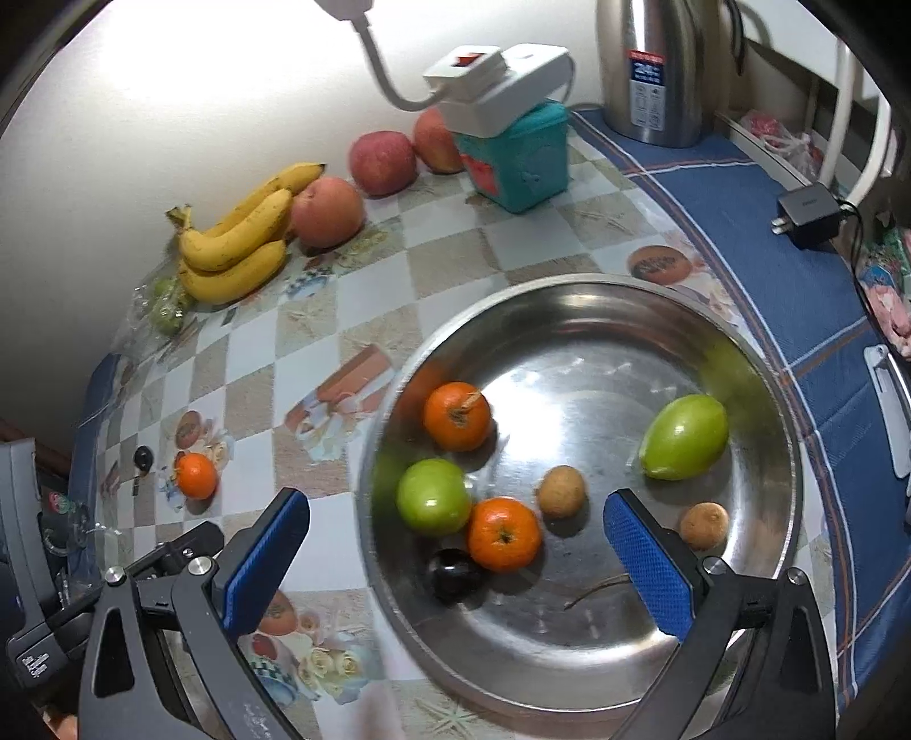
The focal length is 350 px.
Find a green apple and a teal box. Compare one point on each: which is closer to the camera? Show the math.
Green apple: pixel (434, 502), depth ~ 14.1 cm
Teal box: pixel (517, 168), depth ~ 22.1 cm
Compare the depths: 14.1 < 22.1
Closer to the camera: green apple
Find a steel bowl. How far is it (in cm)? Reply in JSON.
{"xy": [577, 361], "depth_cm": 19.9}
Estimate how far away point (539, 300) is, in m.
0.193
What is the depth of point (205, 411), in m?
0.277
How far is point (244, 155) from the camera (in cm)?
30.2
